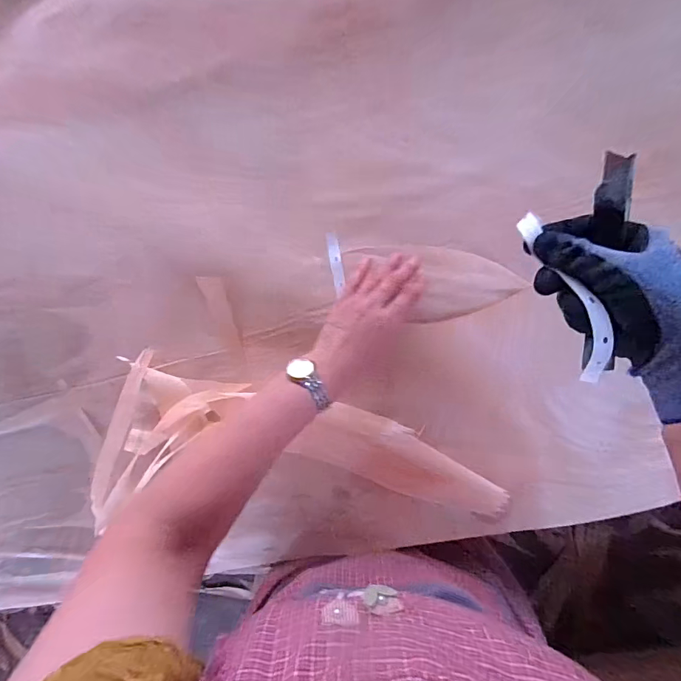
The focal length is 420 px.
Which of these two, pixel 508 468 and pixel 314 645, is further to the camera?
pixel 508 468

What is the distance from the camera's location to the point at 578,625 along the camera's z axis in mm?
1166

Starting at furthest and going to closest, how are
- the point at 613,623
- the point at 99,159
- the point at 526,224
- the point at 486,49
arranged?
the point at 613,623, the point at 99,159, the point at 486,49, the point at 526,224

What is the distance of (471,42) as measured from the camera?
51.8 cm

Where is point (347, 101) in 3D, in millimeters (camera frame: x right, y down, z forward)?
(7, -282, 538)

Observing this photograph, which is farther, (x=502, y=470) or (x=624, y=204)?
(x=502, y=470)

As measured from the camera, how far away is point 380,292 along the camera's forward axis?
45.1 centimetres

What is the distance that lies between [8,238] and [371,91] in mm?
532

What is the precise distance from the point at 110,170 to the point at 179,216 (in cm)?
12.3

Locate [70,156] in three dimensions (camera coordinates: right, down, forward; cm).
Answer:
(-36.0, -24.1, 57.5)

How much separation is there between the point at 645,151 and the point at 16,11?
0.79 m

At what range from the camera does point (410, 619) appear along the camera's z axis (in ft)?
0.75

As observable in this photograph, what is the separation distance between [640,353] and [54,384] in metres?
0.65

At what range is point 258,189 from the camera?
55.1 centimetres

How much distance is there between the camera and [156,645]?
0.20m

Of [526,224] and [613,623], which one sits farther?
[613,623]

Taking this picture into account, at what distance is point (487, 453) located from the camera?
0.54 m

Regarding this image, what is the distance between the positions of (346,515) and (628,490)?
0.35m

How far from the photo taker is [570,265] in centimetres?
32.8

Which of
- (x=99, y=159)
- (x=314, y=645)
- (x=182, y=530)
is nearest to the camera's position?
(x=314, y=645)

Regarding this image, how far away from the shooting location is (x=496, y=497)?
19.94 inches

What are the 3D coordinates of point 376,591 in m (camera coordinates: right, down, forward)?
(0.022, 0.158, 0.247)

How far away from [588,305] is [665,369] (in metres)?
0.07
